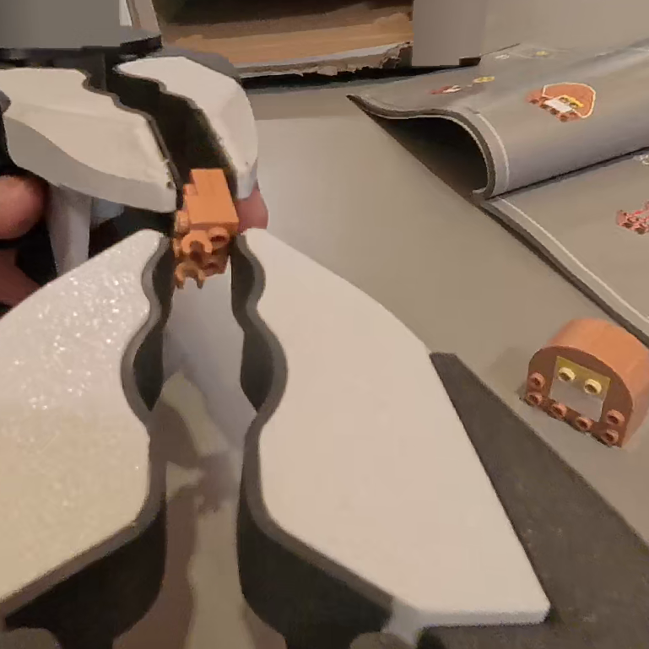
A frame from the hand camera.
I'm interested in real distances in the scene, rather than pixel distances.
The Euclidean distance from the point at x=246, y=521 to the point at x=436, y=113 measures 11.8 in.
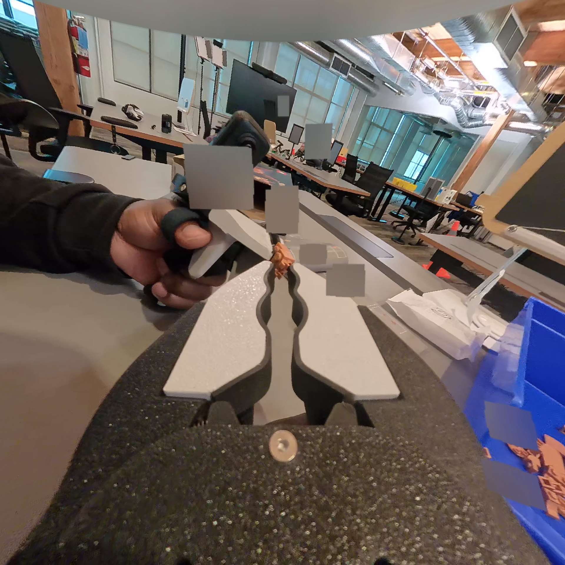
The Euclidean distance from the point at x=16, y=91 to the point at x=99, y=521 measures 145.7 in.
